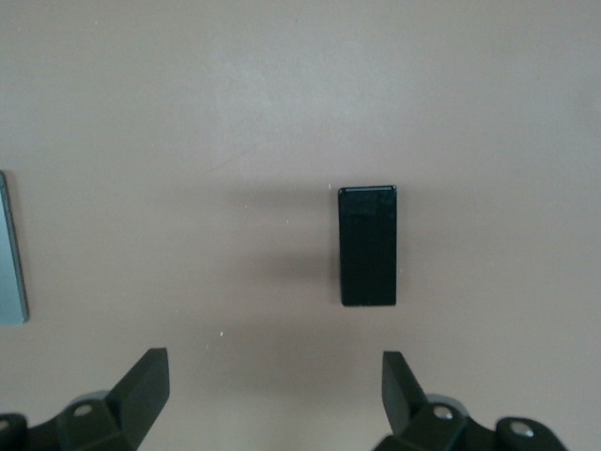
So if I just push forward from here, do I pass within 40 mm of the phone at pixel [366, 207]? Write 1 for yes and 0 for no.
0

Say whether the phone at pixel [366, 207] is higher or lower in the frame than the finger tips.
higher

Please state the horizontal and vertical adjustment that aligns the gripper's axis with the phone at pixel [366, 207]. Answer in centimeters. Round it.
right by 9 cm and up by 5 cm

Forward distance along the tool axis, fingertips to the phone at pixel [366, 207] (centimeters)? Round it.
29 cm

